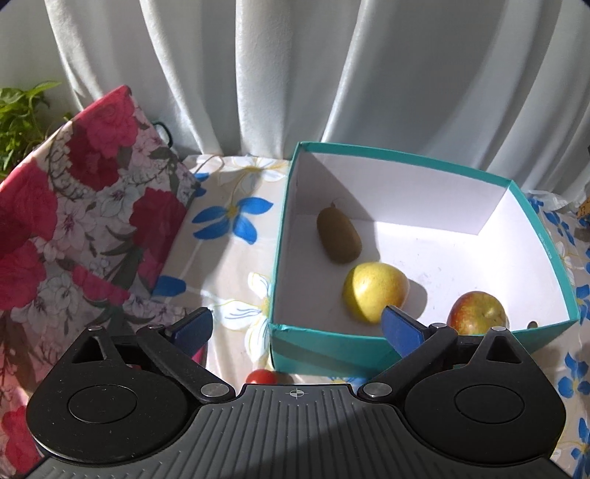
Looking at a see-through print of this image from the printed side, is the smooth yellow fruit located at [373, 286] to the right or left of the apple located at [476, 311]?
left
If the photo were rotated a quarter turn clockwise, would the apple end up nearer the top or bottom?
bottom
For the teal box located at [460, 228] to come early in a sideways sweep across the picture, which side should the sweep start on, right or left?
right
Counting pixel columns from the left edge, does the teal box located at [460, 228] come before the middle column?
no
